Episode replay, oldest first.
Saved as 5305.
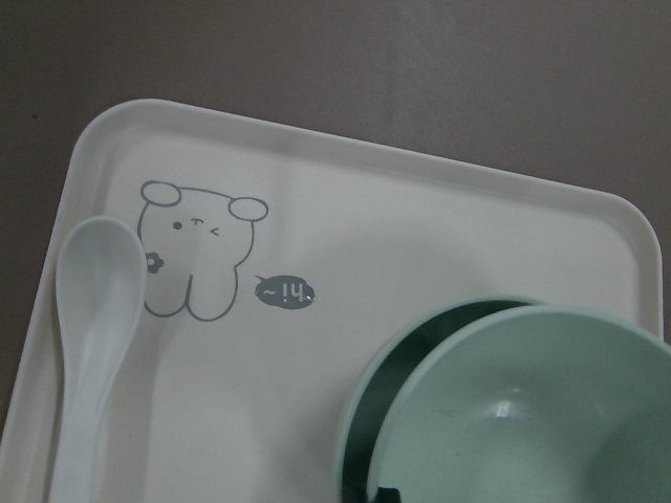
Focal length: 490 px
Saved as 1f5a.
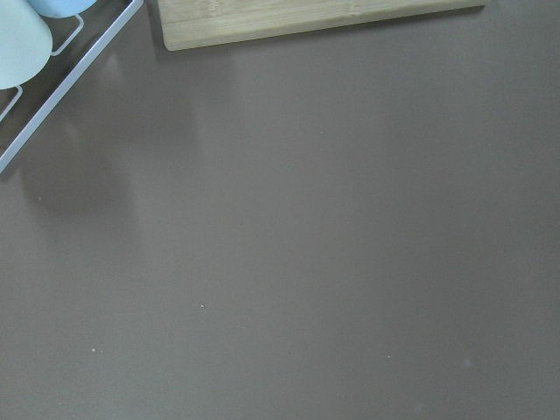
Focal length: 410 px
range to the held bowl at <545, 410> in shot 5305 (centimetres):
20.6
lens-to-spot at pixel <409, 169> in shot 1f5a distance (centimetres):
40.7
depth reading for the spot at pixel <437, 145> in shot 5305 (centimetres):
27.0
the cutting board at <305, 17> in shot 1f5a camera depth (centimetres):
39.2
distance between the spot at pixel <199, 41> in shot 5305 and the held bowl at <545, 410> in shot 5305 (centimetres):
24.3
